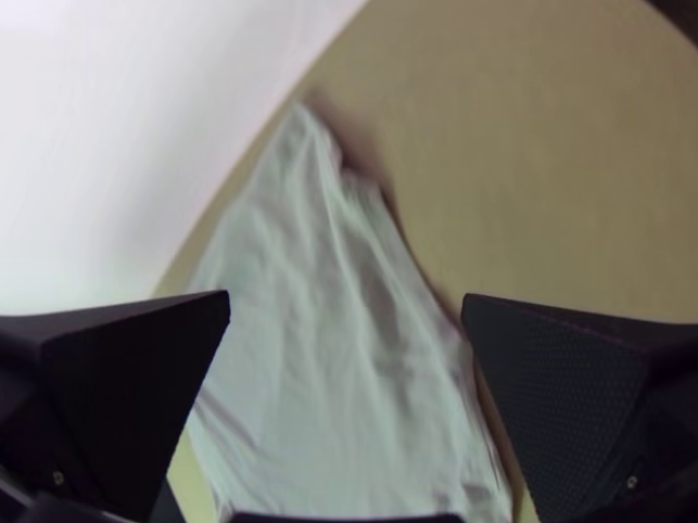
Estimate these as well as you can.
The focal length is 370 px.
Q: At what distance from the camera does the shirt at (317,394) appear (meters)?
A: Approx. 0.424 m
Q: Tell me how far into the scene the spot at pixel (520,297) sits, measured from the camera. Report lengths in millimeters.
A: Approx. 277 mm
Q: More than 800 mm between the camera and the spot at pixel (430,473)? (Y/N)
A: N
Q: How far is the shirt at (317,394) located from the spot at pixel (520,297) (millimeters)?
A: Approx. 260 mm
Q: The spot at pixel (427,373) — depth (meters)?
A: Approx. 0.333 m
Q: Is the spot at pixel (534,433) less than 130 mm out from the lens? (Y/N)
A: Y
